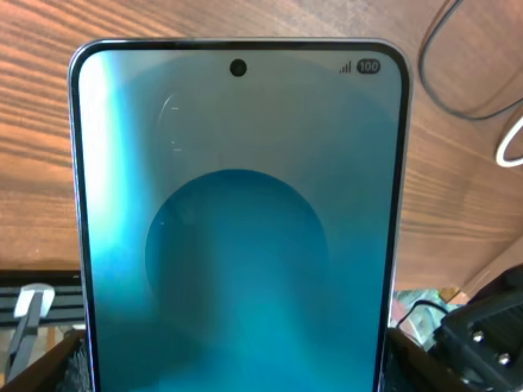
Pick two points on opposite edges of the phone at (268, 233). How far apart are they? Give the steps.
True size ~ 7.1 cm
Endpoints: (80, 233), (396, 233)
Size in pixels = 396 - 80 = 316 px
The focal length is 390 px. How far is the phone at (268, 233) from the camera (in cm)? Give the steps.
Distance from the camera = focal length * true size / size in pixels = 390 * 7.1 / 316 = 8.8 cm
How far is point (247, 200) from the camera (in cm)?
8.5
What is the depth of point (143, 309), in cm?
9.1
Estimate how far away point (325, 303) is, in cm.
9.0
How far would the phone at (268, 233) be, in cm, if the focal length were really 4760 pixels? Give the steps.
Distance from the camera = focal length * true size / size in pixels = 4760 * 7.1 / 316 = 106.9 cm
